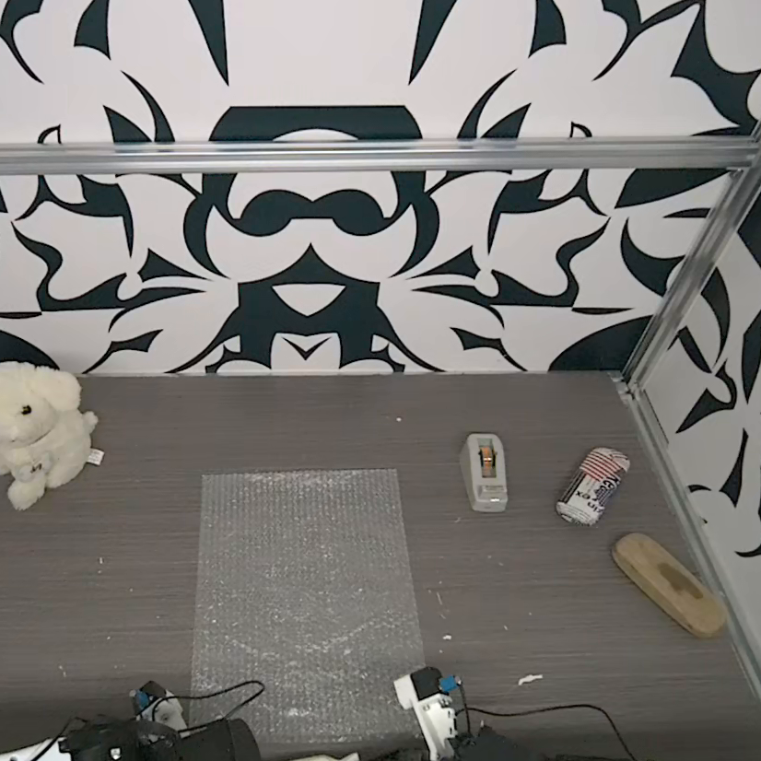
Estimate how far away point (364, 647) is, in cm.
91.4
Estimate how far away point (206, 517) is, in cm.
104.3
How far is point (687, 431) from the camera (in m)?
1.146
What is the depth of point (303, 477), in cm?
108.0
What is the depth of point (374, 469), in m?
1.079
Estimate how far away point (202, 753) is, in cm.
59.1
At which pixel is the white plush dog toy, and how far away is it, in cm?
(41, 436), 98.9 cm
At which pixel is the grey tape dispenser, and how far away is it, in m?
(485, 458), 1.055 m
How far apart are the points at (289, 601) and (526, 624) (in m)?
0.323
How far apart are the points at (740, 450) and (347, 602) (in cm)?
61.0
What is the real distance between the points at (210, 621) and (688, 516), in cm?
77.2
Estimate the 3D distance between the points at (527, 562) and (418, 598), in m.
0.172
